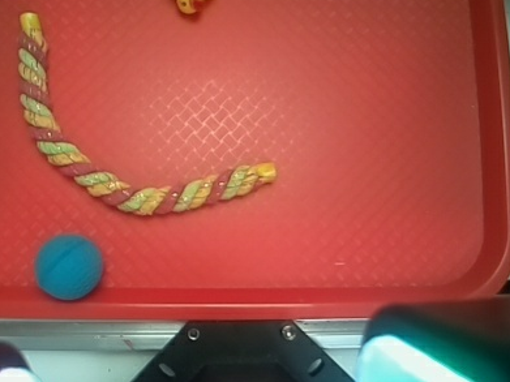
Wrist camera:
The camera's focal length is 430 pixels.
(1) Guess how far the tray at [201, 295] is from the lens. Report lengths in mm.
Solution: 274 mm from the camera.
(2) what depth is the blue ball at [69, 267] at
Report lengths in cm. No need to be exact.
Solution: It's 25 cm away.
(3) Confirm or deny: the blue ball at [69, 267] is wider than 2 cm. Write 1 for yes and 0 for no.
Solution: 1
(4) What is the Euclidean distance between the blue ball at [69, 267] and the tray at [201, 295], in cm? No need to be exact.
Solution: Around 8 cm, point to point.
